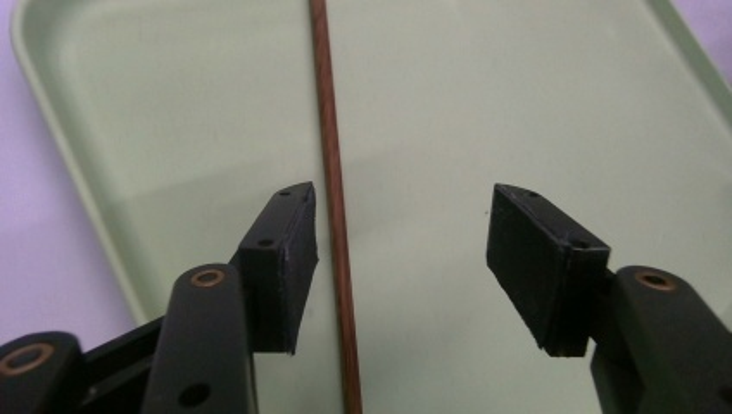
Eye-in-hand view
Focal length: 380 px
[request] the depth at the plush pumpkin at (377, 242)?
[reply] No plush pumpkin in view, so I can't say.
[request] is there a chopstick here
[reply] yep
